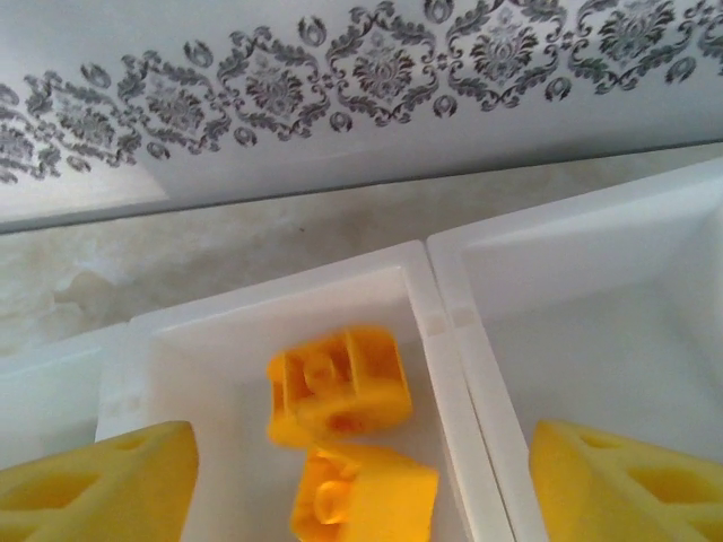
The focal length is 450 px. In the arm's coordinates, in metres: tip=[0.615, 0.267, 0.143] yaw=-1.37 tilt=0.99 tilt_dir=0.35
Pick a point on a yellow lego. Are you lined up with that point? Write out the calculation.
Yellow lego: pixel (337, 384)
Spot straight below the gripper: (416, 481)
Error right in the picture ≈ -0.029 m
Error up in the picture ≈ 0.037 m
Picture right, in the arm's axes = (cos(yaw), sin(yaw)) = (cos(-1.37), sin(-1.37)) = (0.199, -0.980)
Picture up, in the arm's axes = (-sin(yaw), cos(yaw)) = (0.980, 0.199)
Move = error right · picture right + error up · picture up = -0.029 · (0.199, -0.980) + 0.037 · (0.980, 0.199) = (0.030, 0.036) m
Goal = tip + move = (0.615, 0.267) + (0.030, 0.036) = (0.645, 0.303) m
Length of the move = √(0.030² + 0.036²) = 0.047 m
Lined up (within 0.02 m)? 0.047 ≥ 0.02, so no
